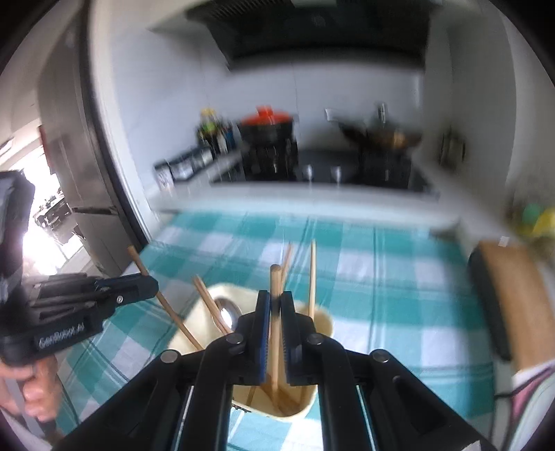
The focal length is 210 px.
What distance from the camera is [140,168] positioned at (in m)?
0.648

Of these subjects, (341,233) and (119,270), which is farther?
(119,270)

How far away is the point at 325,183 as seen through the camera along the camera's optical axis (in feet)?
2.007

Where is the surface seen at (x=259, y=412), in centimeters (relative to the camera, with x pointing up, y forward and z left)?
(-15.2, 14.2, 1.2)

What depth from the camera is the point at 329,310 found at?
1.150ft

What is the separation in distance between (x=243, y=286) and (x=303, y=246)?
0.166m

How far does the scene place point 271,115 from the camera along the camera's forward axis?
67.7 cm

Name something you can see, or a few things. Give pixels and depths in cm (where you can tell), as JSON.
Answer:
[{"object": "fridge", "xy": [65, 145]}, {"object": "metal spoon", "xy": [224, 312], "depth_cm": 24.7}]

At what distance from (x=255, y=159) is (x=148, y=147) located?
0.428 m

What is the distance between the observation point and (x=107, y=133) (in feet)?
1.564

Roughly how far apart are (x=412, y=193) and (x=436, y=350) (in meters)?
0.445

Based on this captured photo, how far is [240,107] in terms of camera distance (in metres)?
0.936

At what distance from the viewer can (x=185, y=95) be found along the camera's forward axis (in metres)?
0.778

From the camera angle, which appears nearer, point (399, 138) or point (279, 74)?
point (399, 138)

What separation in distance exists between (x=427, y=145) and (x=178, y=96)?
3.904 feet

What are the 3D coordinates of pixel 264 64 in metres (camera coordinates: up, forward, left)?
(0.825, 0.752, 0.043)

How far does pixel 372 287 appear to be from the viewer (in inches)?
14.60
